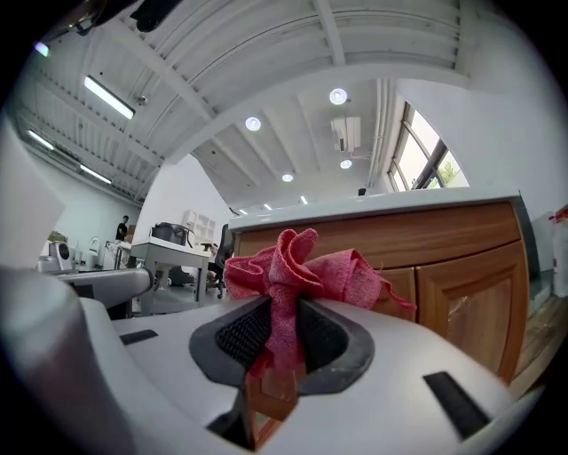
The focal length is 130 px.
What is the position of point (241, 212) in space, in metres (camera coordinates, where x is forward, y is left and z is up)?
(8.067, 2.699, 0.980)

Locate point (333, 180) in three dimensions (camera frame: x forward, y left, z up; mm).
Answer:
(6272, -2398, 2387)

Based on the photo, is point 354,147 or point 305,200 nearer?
point 354,147

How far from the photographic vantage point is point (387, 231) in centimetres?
15.1

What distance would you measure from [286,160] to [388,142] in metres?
4.509

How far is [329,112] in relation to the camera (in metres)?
3.715

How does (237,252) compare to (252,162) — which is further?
(252,162)

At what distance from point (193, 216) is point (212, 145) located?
3.745 m

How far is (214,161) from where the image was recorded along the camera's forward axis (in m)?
5.820

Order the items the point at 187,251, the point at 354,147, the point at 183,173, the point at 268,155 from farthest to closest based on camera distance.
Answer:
1. the point at 268,155
2. the point at 354,147
3. the point at 183,173
4. the point at 187,251

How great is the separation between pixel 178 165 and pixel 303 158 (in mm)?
5119

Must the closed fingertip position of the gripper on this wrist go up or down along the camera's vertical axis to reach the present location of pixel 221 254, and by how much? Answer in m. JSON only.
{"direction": "down", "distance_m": 0.296}

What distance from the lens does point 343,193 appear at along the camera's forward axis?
6006 mm

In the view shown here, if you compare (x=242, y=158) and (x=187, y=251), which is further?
(x=242, y=158)

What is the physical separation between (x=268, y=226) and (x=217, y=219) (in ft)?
14.546

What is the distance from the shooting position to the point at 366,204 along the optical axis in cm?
15.9

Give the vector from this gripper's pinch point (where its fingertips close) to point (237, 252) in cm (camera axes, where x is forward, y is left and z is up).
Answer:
(13.7, 8.4, 0.7)

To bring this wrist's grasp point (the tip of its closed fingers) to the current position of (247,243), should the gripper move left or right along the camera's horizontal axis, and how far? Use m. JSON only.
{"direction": "left", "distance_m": 0.063}

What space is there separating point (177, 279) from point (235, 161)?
583.3 cm

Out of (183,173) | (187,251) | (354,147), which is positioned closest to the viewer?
(187,251)

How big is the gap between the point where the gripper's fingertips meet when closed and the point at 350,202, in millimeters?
144

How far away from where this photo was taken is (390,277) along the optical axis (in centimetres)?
13.9

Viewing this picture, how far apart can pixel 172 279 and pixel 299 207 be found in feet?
8.244

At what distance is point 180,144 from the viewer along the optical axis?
5.962 feet

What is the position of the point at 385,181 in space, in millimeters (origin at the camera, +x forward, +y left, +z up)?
(4547, -4087, 1910)

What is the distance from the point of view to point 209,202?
382.2 centimetres

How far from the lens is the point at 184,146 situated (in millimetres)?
1796
